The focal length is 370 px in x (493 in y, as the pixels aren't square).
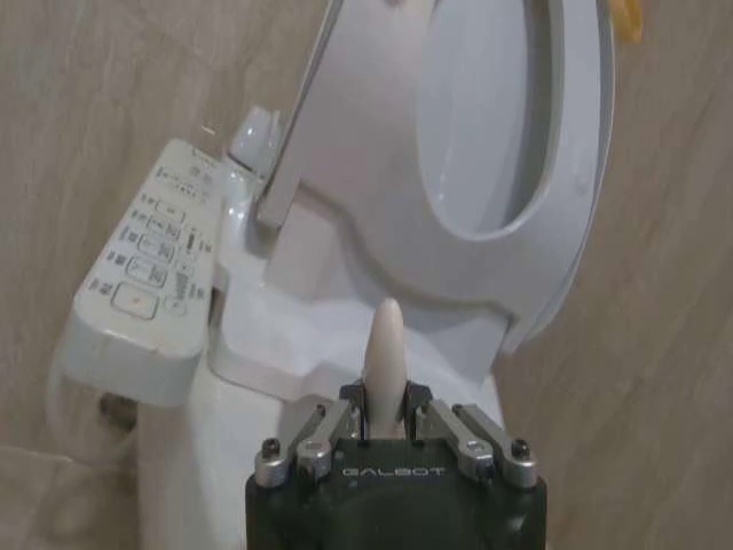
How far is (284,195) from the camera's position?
35.6 centimetres

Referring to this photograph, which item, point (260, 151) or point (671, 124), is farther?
point (671, 124)

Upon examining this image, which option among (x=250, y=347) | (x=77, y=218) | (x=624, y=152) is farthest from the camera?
(x=624, y=152)

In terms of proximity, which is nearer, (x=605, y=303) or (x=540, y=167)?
(x=540, y=167)

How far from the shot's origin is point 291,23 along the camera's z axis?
2.103 feet

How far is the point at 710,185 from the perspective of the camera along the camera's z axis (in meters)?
0.639

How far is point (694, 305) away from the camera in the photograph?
0.611m

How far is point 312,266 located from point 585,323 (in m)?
0.633

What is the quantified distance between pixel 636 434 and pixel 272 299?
2.109ft

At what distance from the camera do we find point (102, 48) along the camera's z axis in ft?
1.777

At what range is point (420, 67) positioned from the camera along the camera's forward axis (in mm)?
347

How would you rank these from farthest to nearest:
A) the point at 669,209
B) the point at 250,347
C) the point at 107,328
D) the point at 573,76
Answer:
the point at 669,209 > the point at 573,76 > the point at 250,347 > the point at 107,328

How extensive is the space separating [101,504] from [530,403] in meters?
0.841

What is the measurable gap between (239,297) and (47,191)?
0.430m

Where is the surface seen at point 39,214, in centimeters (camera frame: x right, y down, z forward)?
(-49.6, -7.1, 55.2)

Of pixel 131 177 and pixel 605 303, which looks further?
pixel 605 303

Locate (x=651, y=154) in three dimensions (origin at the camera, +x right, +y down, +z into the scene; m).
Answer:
(0.566, -0.187, 0.738)

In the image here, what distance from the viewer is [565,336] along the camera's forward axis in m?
0.788

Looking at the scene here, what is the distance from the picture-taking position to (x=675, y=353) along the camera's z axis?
615 mm

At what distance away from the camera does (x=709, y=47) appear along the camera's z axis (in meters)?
0.703

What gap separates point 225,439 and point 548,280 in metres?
0.400

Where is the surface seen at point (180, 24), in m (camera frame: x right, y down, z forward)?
(-0.295, -0.295, 0.572)

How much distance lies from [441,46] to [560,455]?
0.630m
